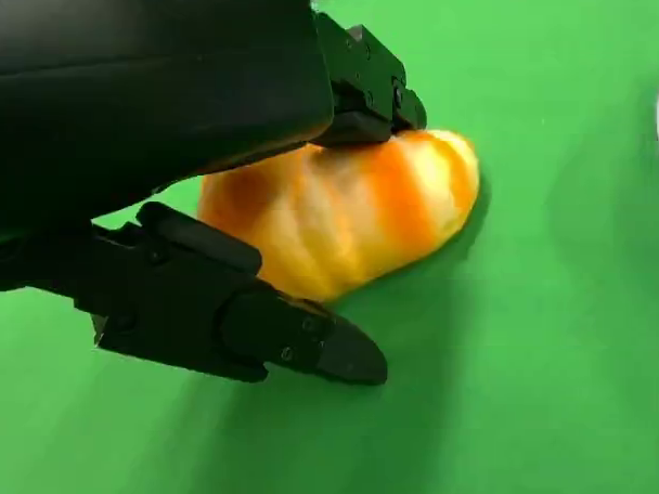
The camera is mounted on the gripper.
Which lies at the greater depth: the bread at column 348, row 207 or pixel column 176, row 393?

pixel column 176, row 393

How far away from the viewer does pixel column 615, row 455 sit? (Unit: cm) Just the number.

8.5

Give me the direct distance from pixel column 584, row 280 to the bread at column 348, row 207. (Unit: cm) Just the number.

6.8

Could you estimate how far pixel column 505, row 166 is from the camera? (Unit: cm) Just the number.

15.9

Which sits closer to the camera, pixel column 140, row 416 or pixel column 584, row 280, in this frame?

pixel column 584, row 280

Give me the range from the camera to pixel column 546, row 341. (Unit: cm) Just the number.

10.8

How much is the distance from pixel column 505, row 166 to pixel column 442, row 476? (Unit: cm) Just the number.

11.2

